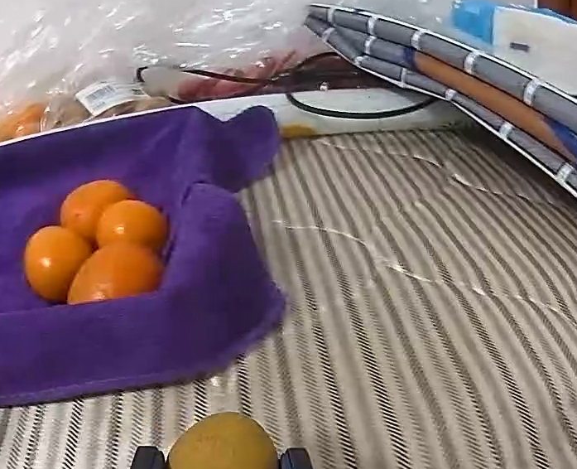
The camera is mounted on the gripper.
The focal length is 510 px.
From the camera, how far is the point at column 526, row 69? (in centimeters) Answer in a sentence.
The camera is separated from the point at column 526, row 69 by 33.4 centimeters.
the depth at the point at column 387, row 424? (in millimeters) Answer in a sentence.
Measured from the camera, the point at column 387, row 424 is 156 millimeters away.
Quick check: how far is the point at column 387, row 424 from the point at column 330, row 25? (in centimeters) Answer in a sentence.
The distance from the point at column 387, row 424 to the point at column 330, row 25 is 31.3 centimeters.
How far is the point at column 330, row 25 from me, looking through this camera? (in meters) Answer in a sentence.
Along the camera's viewing axis, the point at column 330, row 25 is 0.374 meters out.
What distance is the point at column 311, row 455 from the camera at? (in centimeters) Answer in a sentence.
Along the camera's viewing axis, the point at column 311, row 455 is 14.9 centimeters out.
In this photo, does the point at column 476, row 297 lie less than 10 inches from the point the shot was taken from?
yes
